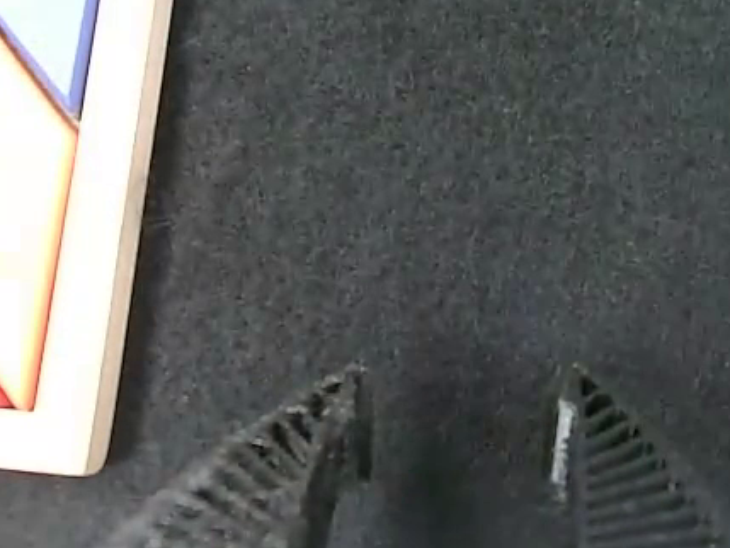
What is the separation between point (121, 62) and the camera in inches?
5.77

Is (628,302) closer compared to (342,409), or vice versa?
(342,409)

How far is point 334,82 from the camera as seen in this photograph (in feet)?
0.489

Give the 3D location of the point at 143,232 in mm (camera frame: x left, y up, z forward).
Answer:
(42, 8, 150)

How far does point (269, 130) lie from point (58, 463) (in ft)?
0.233

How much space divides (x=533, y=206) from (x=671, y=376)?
4.0cm

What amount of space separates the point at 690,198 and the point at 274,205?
0.257 feet

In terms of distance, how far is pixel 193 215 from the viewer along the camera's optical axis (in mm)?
149

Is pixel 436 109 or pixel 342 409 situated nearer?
pixel 342 409

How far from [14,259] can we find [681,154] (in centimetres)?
12.4

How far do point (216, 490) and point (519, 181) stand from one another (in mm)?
80

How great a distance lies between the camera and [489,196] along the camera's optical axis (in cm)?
14.5

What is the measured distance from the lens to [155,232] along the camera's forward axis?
0.490 ft

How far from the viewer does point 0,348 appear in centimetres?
14.4

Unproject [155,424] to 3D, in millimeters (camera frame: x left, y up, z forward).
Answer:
(38, -28, 147)

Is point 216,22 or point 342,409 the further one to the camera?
point 216,22

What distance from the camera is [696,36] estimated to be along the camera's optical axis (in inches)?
5.64

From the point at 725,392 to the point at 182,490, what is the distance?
0.097 metres

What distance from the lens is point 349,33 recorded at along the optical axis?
0.149 metres

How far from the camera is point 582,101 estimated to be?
14.4 centimetres

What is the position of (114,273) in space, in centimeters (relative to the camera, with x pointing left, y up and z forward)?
(4.5, 0.0, 14.4)
